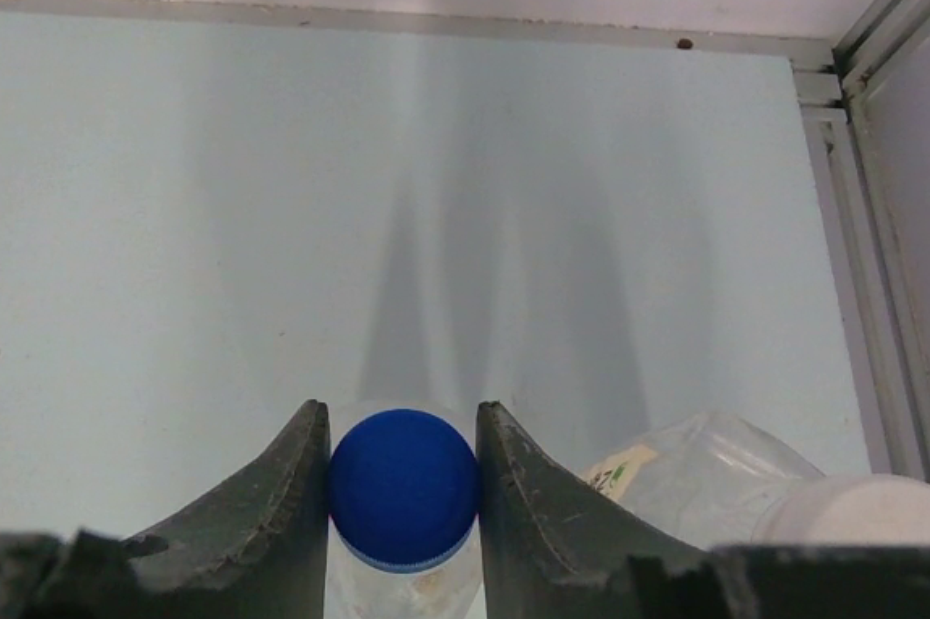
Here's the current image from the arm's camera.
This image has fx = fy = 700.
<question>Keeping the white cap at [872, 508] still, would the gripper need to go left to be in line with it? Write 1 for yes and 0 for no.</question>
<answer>0</answer>
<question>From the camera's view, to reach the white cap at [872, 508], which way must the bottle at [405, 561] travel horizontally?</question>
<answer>right</answer>
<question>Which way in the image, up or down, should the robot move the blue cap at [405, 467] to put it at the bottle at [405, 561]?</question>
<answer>down</answer>
